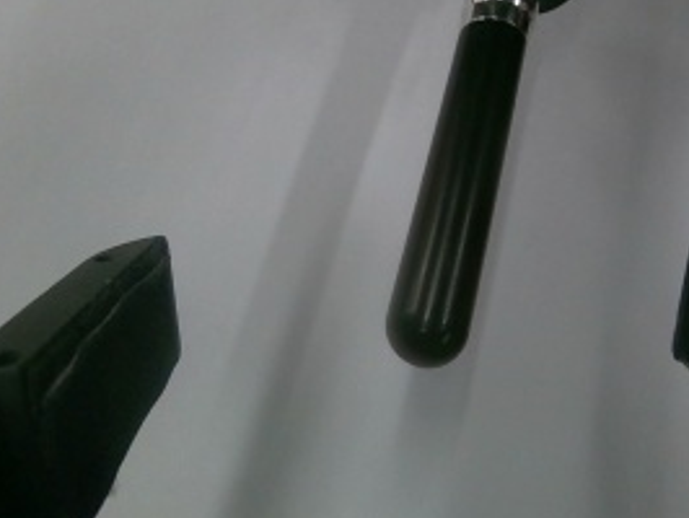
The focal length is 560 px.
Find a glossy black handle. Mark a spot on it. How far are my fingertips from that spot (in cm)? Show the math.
Where the fingertips would meet: pixel (416, 259), depth: about 11.4 cm
Glossy black handle: pixel (433, 293), depth: about 10.7 cm
Forward = object depth - fingertip depth = 10.7 - 11.4 = -0.7 cm
Right of the fingertips: about 0.3 cm
Down from the fingertips: about 0.6 cm
Total distance = sqrt(forward^2 + right^2 + down^2) = sqrt((-0.7)^2 + 0.3^2 + 0.6^2) = 1.0 cm
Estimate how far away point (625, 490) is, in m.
0.158
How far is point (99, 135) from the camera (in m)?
0.181
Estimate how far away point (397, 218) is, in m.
0.180
